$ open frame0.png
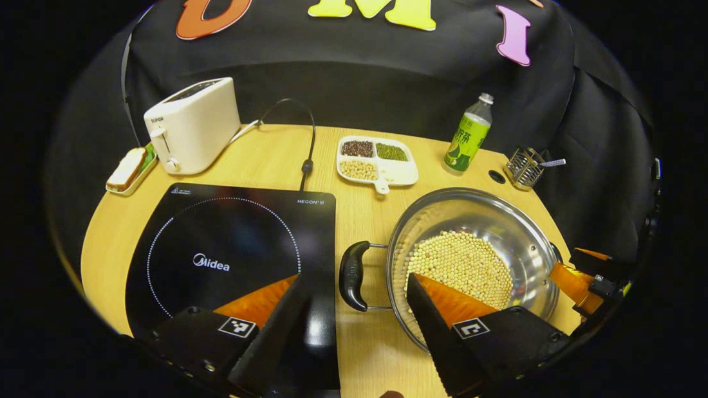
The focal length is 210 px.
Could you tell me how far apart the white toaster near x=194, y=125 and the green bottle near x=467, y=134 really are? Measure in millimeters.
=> They're about 497 mm apart.
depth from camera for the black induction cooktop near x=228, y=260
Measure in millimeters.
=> Roughly 175 mm.
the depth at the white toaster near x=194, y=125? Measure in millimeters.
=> 250 mm, roughly.
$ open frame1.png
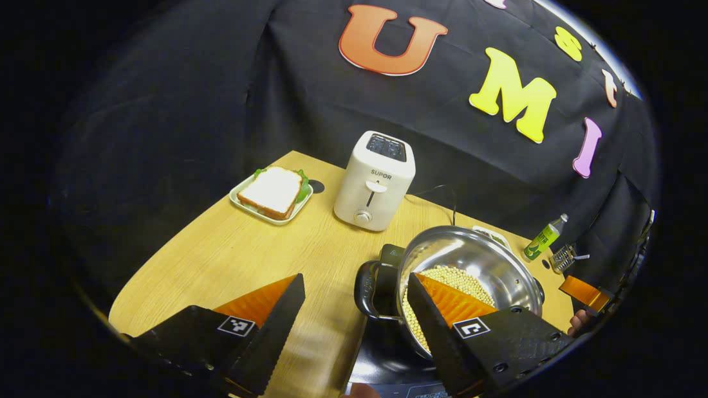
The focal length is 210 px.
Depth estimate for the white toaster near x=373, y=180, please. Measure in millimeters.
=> It's 335 mm away.
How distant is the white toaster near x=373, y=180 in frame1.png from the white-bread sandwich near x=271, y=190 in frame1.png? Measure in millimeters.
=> That's roughly 184 mm.
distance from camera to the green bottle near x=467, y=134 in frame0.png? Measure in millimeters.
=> I'd say 333 mm.
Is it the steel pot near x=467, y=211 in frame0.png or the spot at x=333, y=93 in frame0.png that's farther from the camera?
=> The spot at x=333, y=93 in frame0.png is further.
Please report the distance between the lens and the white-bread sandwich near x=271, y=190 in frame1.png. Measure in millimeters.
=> Maybe 355 mm.
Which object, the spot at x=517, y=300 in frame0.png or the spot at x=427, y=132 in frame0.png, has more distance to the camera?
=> The spot at x=427, y=132 in frame0.png is deeper.
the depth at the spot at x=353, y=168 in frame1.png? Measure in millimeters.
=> That's 342 mm.
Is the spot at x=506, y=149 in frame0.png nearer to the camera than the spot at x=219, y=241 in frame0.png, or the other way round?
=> The spot at x=219, y=241 in frame0.png is closest.
